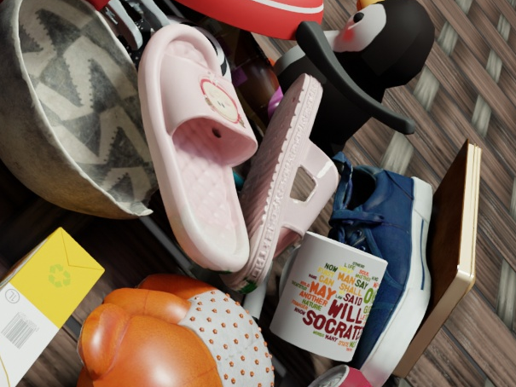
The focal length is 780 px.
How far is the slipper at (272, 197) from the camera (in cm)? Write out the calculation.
Opposite edges: (322, 87), (225, 283)
True span parallel to the image plane ~ 19.6 cm
Span in pixels = sqrt((322 - 225)**2 + (283 - 87)**2) = 219 px
Distance from the camera = focal length * true span / span in pixels = 780 * 19.6 / 219 = 69.8 cm
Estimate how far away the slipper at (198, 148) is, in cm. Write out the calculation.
Opposite edges: (170, 23), (236, 272)
True span parallel to the image plane ~ 20.2 cm
Span in pixels = sqrt((236 - 170)**2 + (272 - 23)**2) = 258 px
Distance from the camera = focal length * true span / span in pixels = 780 * 20.2 / 258 = 61.1 cm
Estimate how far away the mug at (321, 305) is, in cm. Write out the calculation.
Opposite edges: (344, 243), (304, 350)
True span parallel to the image plane ~ 10.0 cm
Span in pixels = sqrt((344 - 304)**2 + (350 - 243)**2) = 114 px
Distance from the camera = focal length * true span / span in pixels = 780 * 10.0 / 114 = 68.4 cm
